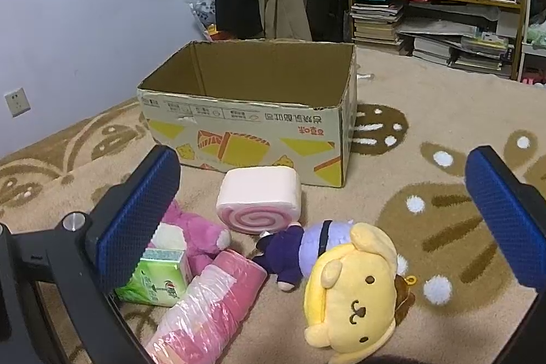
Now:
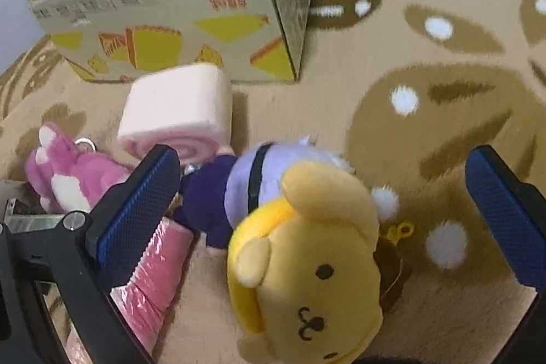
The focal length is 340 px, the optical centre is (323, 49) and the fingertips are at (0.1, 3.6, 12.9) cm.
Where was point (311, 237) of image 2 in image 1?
[364, 261]
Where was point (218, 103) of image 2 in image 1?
[296, 194]
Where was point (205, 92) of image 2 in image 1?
[289, 185]
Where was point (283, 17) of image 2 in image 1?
[344, 145]
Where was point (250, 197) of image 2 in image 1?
[320, 247]
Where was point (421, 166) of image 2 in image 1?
[423, 244]
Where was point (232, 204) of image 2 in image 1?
[304, 253]
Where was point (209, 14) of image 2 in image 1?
[295, 135]
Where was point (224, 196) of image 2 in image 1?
[298, 248]
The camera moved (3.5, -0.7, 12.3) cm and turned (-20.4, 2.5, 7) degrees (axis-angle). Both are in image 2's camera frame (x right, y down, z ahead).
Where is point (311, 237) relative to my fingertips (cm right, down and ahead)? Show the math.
Same point in image 1: (364, 261)
Lens distortion: too large to triangulate
Depth ≈ 11.2 cm
Right of the camera ≈ -0.4 cm
Down from the camera ≈ 7.0 cm
Offset = (right, down, depth) - fingertips = (-0.4, 7.0, 11.2) - (0.1, 3.6, 12.9) = (-0.5, 3.4, -1.7) cm
Between the fingers? no
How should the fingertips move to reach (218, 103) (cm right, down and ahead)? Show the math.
Same point in image 1: (296, 194)
Lens distortion: small
Corrected for the turn = (296, 194) rotated by (20.4, -2.5, -7) degrees = (293, 68)
Shift in x = 293 - 218 = 75 px
Pixels from centre = 293 - 323 = -30 px
Depth = (focal length · move right - pixels from centre · move ahead) / shift = (340 · 3.5 - (-30) · 12.3) / 75 = (1190 - (-369)) / 75 = 1559 / 75 = 20.8 cm
Right of the camera ≈ -6.7 cm
Down from the camera ≈ 3.5 cm
Offset = (right, down, depth) - fingertips = (-6.7, 3.5, 20.8) - (0.1, 3.6, 12.9) = (-6.8, -0.1, 7.9) cm
Between the fingers? no
